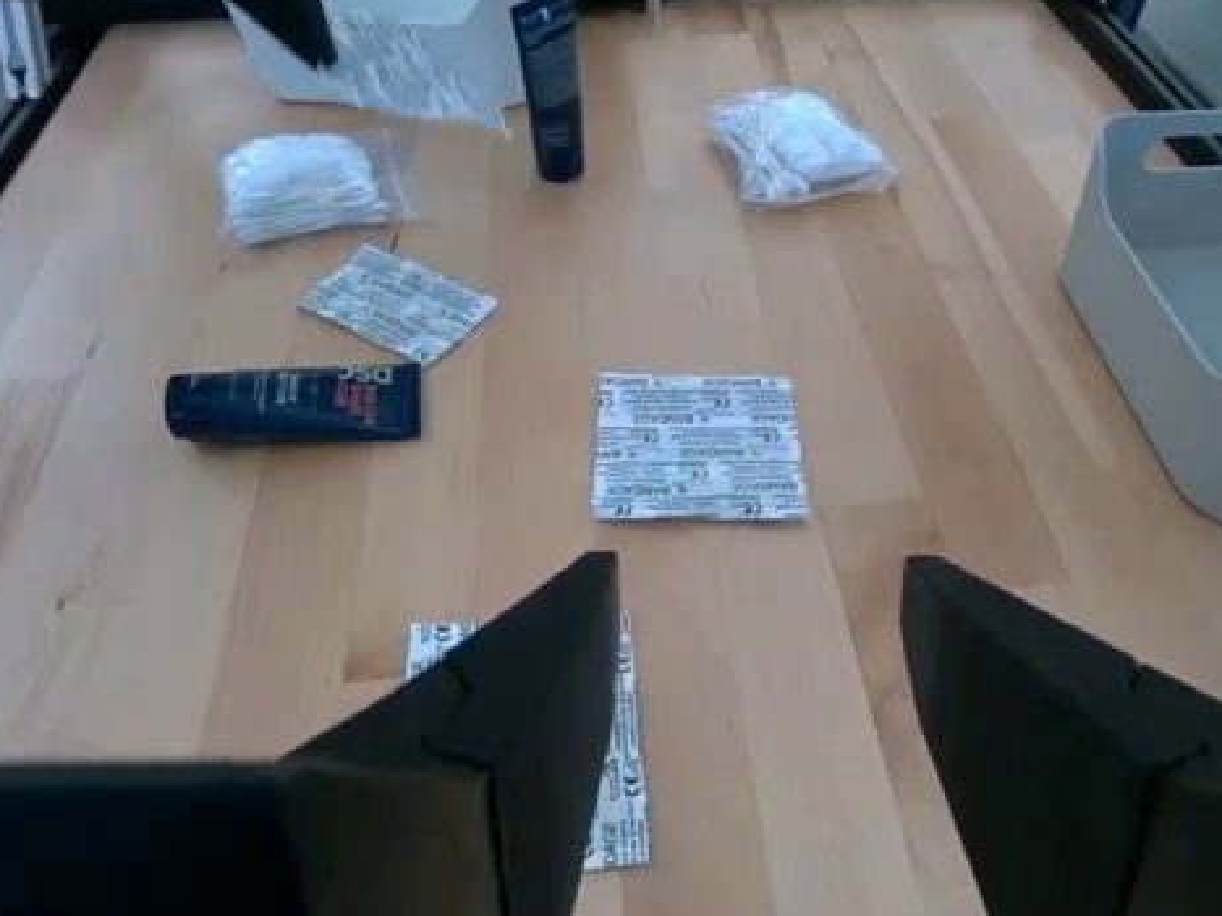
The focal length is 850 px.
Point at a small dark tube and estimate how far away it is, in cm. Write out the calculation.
Pixel: (289, 404)
Edge pixels: (292, 370), (294, 441)
Apparent span = sqrt((294 - 292)^2 + (441 - 370)^2) = 71 px
Actual span ≈ 3.2 cm
Depth = focal length * actual span / apparent span = 850 * 3.2 / 71 = 38.3 cm
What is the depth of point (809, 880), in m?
0.267
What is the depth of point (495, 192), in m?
0.496
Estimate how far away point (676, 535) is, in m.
0.348
